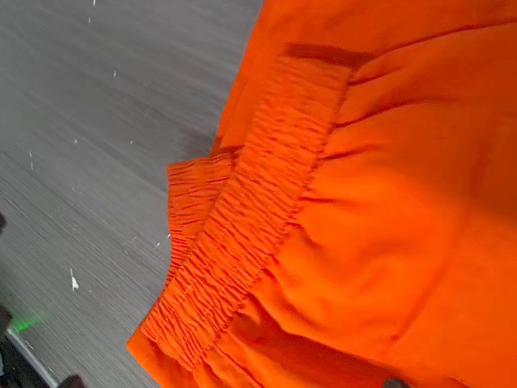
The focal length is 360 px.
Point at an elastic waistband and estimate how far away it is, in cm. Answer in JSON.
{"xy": [239, 237], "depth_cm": 22.1}
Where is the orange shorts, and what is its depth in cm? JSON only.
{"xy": [469, 209], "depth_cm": 16.8}
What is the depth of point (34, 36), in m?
0.351
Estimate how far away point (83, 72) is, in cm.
32.2
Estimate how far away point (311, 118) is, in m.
0.205
